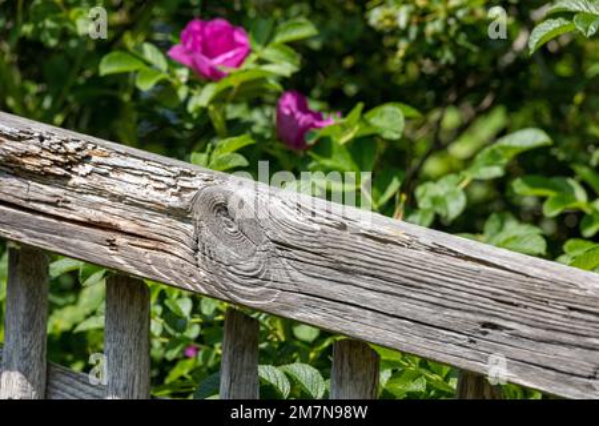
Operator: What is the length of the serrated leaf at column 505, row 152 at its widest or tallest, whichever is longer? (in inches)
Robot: 2.9 in
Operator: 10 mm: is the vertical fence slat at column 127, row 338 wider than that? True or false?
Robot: True
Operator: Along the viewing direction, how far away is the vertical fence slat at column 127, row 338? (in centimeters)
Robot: 100.7 cm
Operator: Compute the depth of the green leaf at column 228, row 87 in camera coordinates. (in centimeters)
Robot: 121.0 cm
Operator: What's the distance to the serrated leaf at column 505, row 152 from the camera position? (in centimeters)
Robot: 126.0 cm
